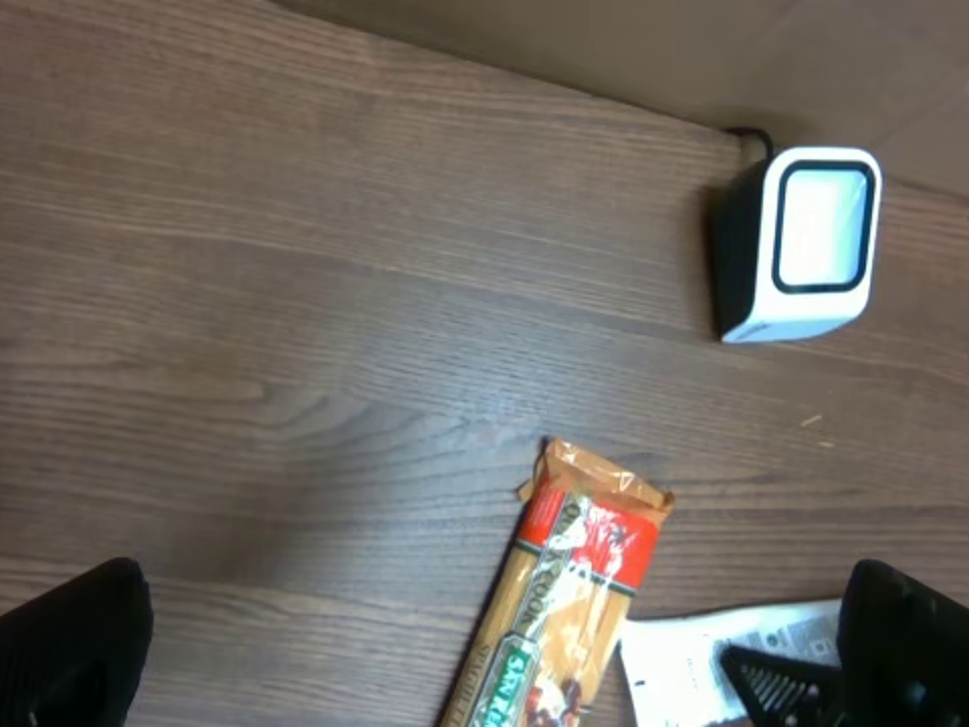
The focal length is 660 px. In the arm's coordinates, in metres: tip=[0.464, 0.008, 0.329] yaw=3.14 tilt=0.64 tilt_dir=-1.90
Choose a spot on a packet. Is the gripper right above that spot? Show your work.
Packet: at (596, 511)
Where the gripper would land: (358, 493)
Offset right in the image ≈ 0.149 m
Offset up in the image ≈ -0.011 m
Image right, in the arm's axes = (cos(yaw), sin(yaw)) = (cos(3.14), sin(3.14)) = (-1.000, 0.002)
Image up, in the arm's axes = (-sin(yaw), cos(yaw)) = (-0.002, -1.000)
Move = offset right × image right + offset up × image up = 0.149 × (-1.000, 0.002) + (-0.011) × (-0.002, -1.000) = (-0.149, 0.011) m
Target = tip + move = (0.464, 0.008) + (-0.149, 0.011) = (0.315, 0.019) m
Distance to move = √((-0.149)² + 0.011²) = 0.149 m
Lined up (within 0.02 m)? 0.149 ≥ 0.02, so no
